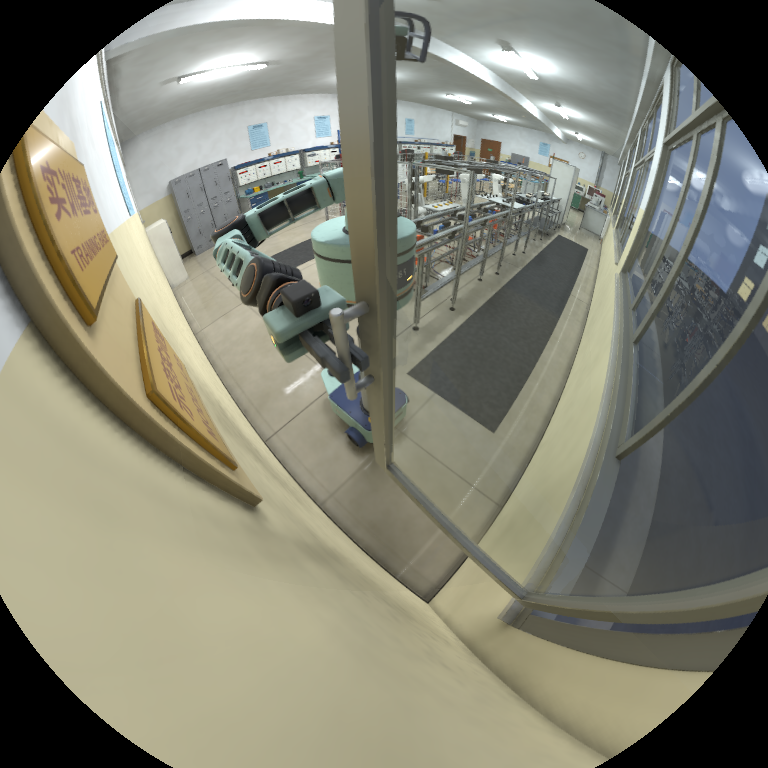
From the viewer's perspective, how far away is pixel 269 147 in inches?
154.58

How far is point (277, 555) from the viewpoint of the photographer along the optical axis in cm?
18.4

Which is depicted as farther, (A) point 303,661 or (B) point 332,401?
(B) point 332,401

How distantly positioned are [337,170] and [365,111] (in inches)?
24.55

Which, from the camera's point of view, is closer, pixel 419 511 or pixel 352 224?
pixel 352 224

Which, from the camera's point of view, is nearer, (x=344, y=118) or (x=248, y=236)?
(x=344, y=118)

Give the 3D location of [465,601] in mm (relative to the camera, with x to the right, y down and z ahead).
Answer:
(278, 742, 656)

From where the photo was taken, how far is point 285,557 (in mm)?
197

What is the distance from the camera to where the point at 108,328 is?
10.1 centimetres

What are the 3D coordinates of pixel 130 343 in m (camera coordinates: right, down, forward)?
(-0.197, -0.031, 0.136)

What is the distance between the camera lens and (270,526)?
0.797ft

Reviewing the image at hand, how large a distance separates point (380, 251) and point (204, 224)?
604.0cm

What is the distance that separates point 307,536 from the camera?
0.373m

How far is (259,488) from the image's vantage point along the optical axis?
35.7 centimetres

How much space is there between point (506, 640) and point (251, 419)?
191.6 centimetres

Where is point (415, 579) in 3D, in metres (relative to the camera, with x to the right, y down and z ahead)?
(0.168, 1.042, 1.133)

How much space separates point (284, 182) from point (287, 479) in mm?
6409

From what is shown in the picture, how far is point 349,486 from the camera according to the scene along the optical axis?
4.844 ft

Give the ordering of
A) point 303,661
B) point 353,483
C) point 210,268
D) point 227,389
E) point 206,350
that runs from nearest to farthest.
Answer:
point 303,661 → point 353,483 → point 227,389 → point 206,350 → point 210,268

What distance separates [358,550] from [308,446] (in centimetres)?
82.7

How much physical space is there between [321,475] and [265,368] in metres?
1.071

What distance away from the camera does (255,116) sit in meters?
3.113

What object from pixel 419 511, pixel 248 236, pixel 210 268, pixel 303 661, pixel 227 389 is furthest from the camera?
pixel 210 268
